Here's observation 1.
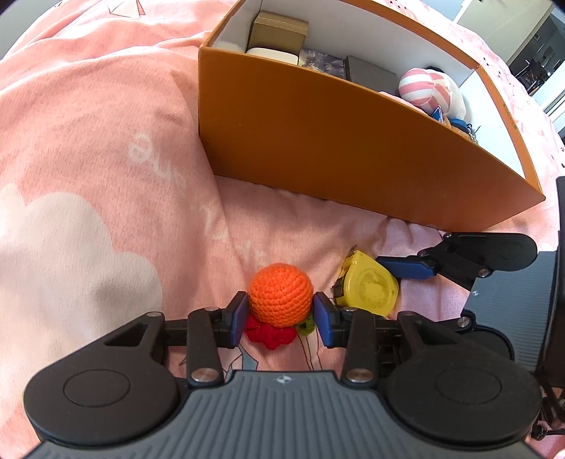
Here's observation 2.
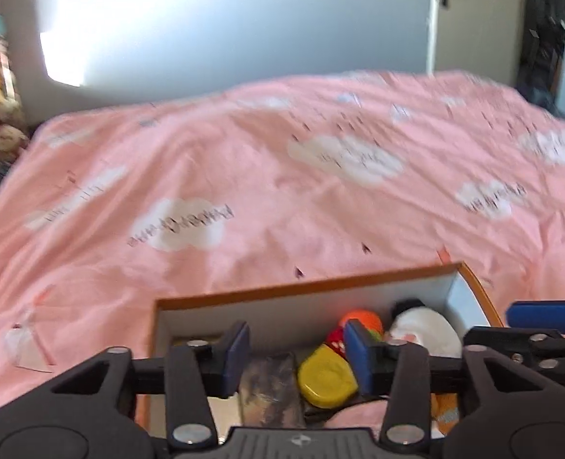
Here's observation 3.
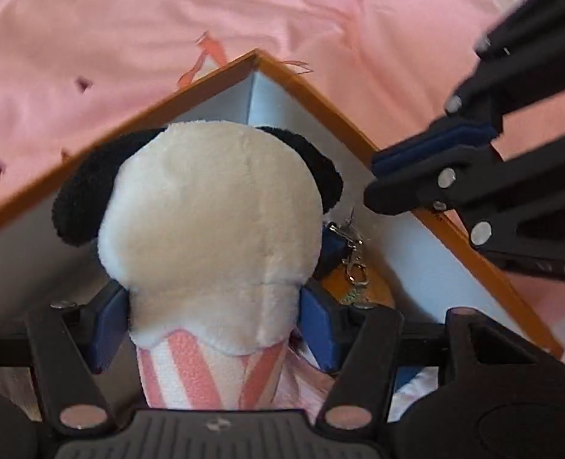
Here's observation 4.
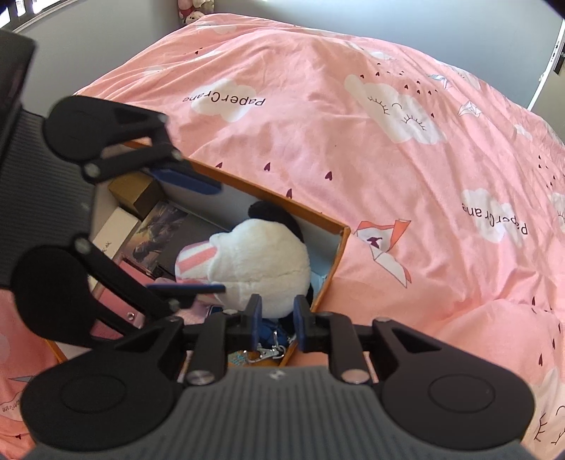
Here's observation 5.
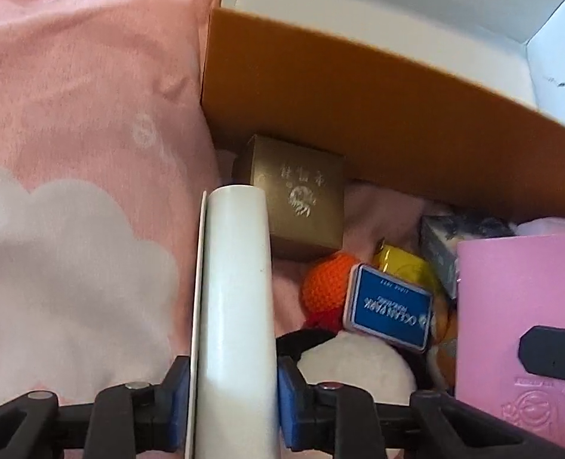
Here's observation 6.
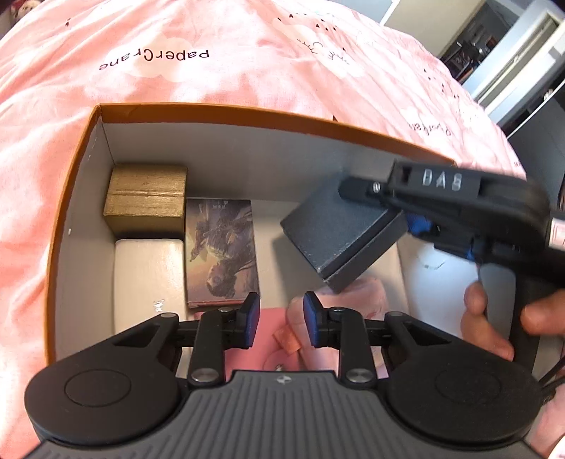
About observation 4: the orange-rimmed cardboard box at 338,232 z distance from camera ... 0.198 metres
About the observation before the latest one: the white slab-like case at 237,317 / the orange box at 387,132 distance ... 0.138 metres
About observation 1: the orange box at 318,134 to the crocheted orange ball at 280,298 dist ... 0.095 metres
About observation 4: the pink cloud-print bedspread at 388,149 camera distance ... 0.398 metres
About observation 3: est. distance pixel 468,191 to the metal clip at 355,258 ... 0.118 metres
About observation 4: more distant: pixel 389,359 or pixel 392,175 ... pixel 392,175
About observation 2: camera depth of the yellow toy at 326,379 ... 0.297 metres
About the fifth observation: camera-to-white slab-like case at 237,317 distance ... 0.137 metres
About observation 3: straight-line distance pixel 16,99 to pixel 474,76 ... 0.313 metres
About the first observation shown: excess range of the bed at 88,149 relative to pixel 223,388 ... 0.044 metres
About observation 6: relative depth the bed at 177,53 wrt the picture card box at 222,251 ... 0.096 metres
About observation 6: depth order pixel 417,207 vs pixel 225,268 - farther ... pixel 225,268
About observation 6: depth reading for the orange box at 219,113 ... 0.143 metres
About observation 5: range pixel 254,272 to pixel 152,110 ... 0.103 metres
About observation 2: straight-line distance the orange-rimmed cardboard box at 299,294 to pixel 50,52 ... 1.980 metres
